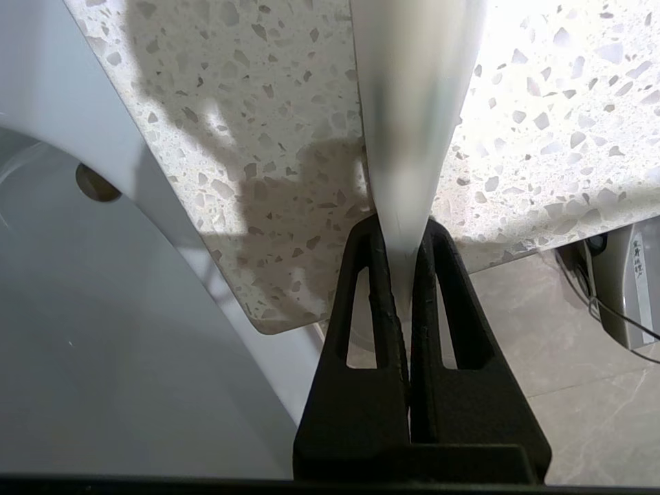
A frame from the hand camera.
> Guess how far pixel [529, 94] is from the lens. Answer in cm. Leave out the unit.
10.6
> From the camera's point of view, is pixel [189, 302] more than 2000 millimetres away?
Nope.
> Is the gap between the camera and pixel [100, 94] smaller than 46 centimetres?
Yep.
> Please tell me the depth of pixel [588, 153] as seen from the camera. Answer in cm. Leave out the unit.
11.1
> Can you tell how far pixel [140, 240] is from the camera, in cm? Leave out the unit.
83.9
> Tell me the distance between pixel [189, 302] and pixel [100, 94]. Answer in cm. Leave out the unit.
60.1
